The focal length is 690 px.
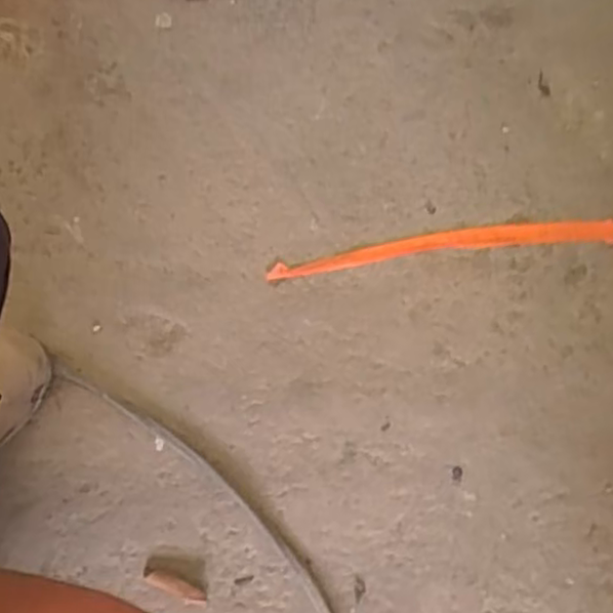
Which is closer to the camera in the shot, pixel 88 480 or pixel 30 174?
pixel 88 480

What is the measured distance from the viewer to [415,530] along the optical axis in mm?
577

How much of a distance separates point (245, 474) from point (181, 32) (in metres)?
0.422

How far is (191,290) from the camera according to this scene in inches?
23.87

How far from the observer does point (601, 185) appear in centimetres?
63.2

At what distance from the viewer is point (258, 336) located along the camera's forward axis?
23.68 inches

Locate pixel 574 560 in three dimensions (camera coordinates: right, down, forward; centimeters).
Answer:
(21.6, 20.3, 57.7)

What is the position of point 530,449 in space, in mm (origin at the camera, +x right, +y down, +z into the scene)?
(186, 118, 588)

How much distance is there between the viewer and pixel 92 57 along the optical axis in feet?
2.145

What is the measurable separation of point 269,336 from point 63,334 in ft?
0.590

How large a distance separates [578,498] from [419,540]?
0.445 ft

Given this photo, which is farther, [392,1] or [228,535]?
[392,1]

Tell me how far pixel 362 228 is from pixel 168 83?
235 millimetres

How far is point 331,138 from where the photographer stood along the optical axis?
0.634m

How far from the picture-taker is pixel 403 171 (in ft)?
2.074

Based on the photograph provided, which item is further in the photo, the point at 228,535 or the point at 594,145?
the point at 594,145

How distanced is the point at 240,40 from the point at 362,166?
186mm

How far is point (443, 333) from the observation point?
0.605m

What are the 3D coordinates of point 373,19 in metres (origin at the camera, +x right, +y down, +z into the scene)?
(0.066, -0.284, 0.664)

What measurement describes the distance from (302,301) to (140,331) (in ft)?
0.473

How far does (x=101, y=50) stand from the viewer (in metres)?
0.657
